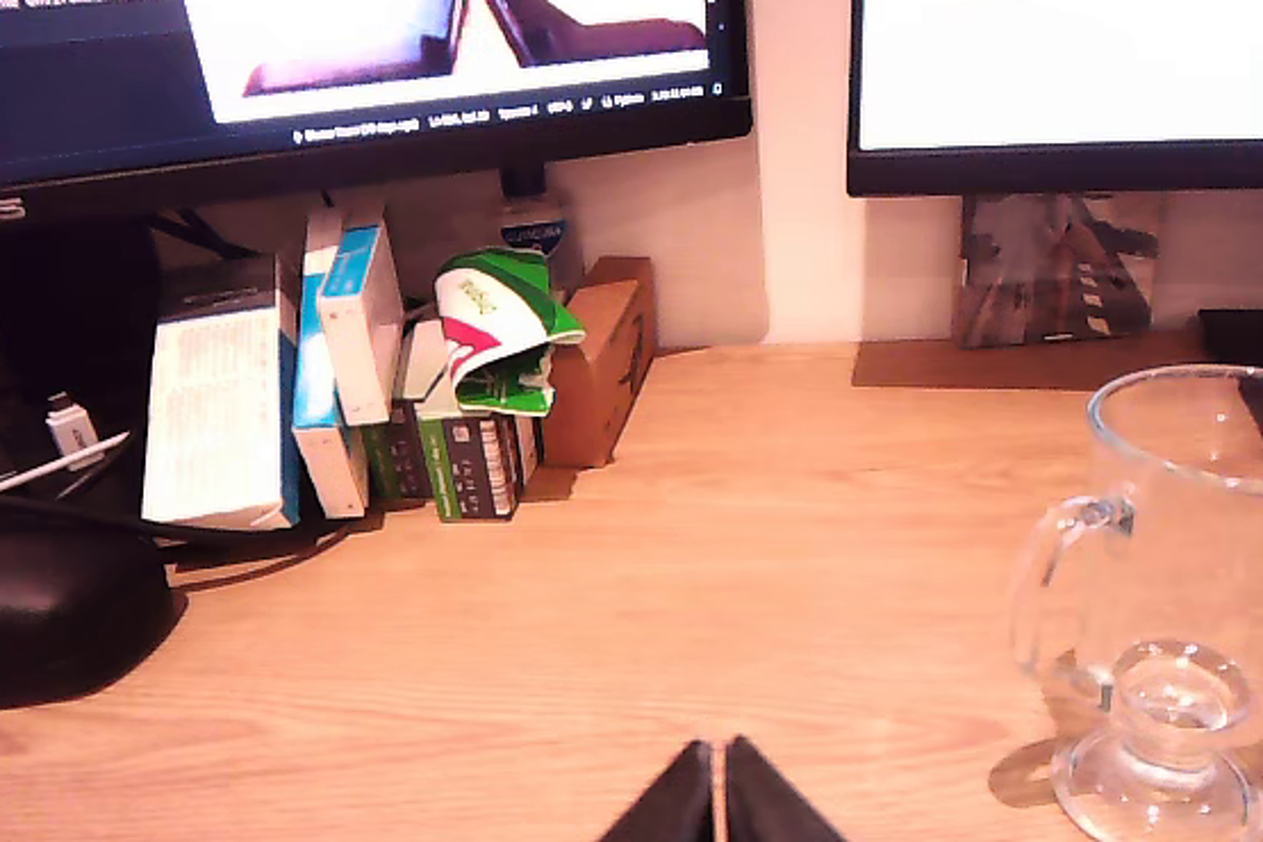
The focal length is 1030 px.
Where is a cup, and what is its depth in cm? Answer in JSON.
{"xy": [1230, 636], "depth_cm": 23.1}
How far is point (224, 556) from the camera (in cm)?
43.0
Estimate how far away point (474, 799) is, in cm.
30.1
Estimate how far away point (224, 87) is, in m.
0.416
